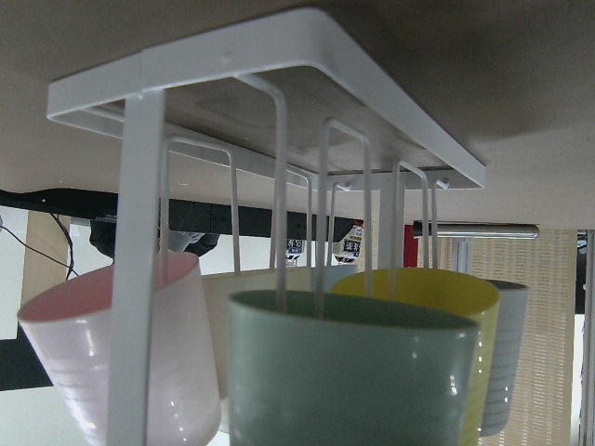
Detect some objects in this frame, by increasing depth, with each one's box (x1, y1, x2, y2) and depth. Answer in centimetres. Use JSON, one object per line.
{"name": "beige plastic cup", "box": [230, 291, 478, 446], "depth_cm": 10.2}
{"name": "beige plastic cup", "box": [19, 253, 220, 446], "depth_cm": 15.5}
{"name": "white metal cup rack", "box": [47, 8, 485, 446], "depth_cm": 18.0}
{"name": "yellow plastic cup", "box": [332, 268, 499, 446], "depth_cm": 19.8}
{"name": "beige plastic cup", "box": [203, 267, 311, 432], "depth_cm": 21.7}

